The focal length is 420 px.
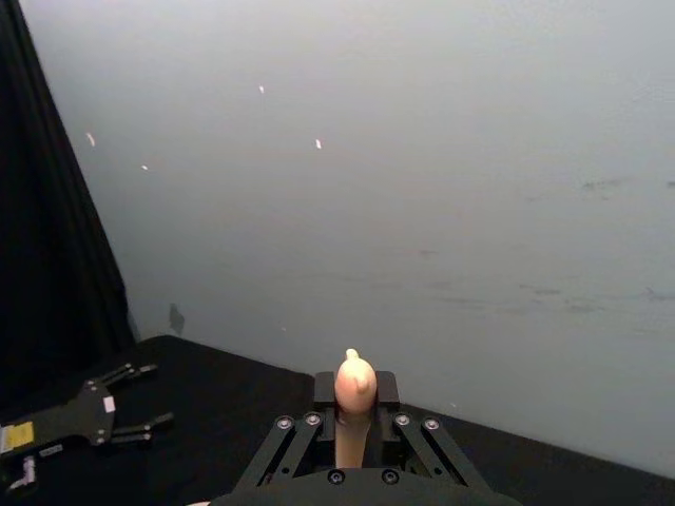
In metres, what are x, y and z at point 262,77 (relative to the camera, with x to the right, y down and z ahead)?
(-0.096, -0.233, 0.547)

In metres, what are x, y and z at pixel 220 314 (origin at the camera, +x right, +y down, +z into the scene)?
(-0.217, 0.117, 0.790)

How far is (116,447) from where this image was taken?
407mm

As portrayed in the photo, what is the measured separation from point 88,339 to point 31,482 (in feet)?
2.350

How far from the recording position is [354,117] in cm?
48.3

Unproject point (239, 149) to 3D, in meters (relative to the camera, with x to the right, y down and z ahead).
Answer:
(-0.141, -0.155, 0.614)

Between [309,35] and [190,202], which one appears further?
[190,202]

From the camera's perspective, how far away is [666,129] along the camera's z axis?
1.056 feet

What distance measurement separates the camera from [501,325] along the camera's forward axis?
1.494ft

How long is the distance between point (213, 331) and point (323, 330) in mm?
299

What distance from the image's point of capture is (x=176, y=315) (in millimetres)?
895

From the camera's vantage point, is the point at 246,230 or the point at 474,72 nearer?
the point at 474,72

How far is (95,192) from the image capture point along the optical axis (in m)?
0.941

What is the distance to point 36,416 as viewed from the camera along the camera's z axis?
41.2 centimetres

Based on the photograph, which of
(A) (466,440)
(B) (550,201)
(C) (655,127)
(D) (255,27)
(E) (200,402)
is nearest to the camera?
(C) (655,127)

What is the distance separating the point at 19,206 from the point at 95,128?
25.4 centimetres

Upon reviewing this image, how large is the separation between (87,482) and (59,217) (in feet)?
2.072

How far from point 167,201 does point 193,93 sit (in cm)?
22.6

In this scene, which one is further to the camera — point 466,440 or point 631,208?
point 466,440

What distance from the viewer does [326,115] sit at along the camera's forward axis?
0.506m

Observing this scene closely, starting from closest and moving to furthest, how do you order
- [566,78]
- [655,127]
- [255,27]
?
[655,127]
[566,78]
[255,27]

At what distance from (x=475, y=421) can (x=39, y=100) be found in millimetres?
1050

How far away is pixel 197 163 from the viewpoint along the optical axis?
686mm
